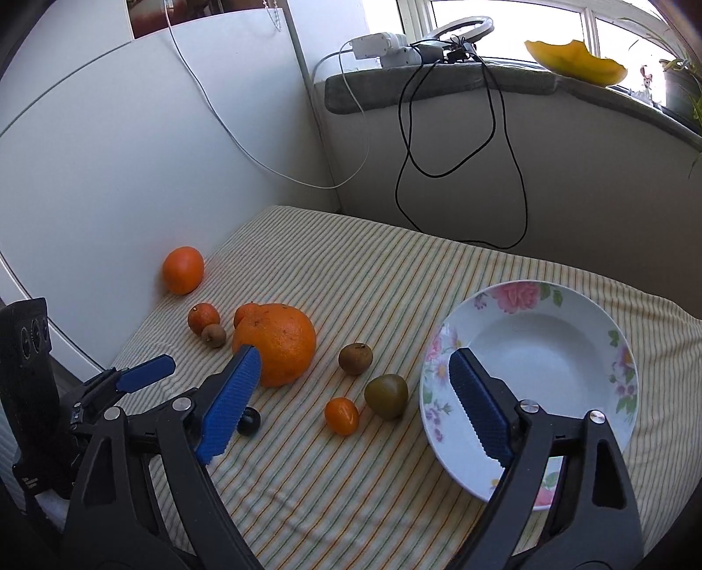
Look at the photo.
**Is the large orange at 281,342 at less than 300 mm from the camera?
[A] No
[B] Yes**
B

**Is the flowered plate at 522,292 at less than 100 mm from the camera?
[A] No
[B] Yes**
A

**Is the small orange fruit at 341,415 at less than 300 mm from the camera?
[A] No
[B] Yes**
B

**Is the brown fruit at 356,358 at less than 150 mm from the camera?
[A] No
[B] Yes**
A

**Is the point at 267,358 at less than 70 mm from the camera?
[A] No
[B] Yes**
A

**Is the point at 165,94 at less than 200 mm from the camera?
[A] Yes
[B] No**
B

